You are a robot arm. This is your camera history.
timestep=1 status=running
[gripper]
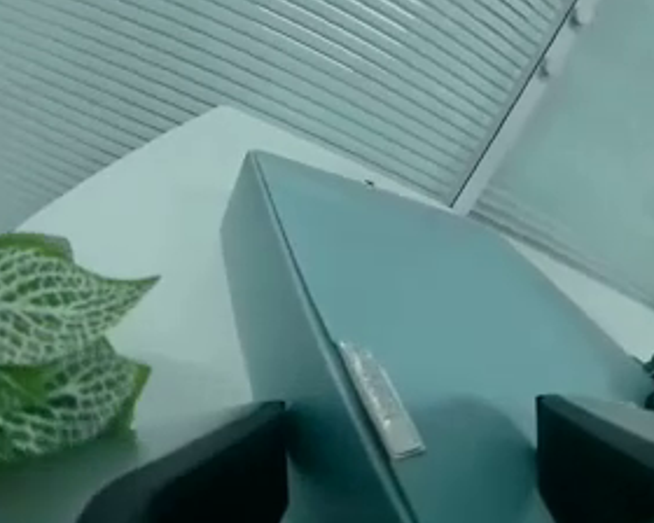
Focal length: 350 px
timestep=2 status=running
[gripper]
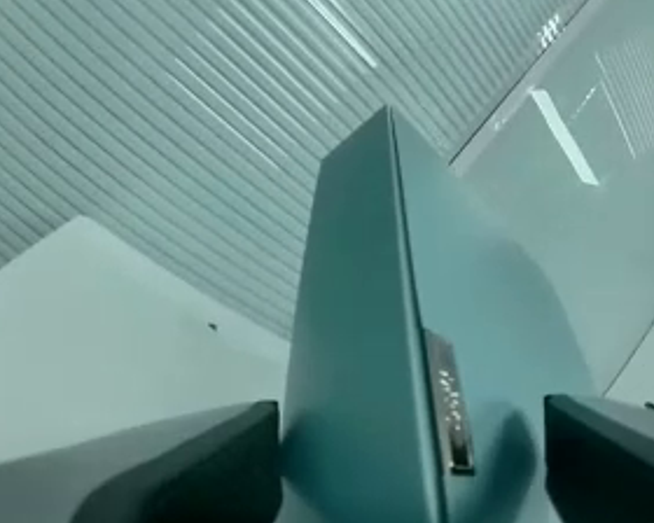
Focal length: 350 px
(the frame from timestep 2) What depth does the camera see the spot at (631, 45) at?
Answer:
538 millimeters
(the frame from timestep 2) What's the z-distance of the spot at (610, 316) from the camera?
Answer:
843 millimeters
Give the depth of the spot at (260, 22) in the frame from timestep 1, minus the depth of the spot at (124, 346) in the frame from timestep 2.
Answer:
94 millimeters
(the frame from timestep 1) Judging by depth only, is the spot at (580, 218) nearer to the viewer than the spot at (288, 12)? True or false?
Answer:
false
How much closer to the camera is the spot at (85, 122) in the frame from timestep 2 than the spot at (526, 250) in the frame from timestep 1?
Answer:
137 millimeters
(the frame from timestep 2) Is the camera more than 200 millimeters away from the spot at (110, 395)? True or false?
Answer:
true
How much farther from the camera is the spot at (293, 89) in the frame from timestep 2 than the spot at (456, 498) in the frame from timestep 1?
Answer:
399 millimeters
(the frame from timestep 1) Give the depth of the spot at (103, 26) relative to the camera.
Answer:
418 millimeters
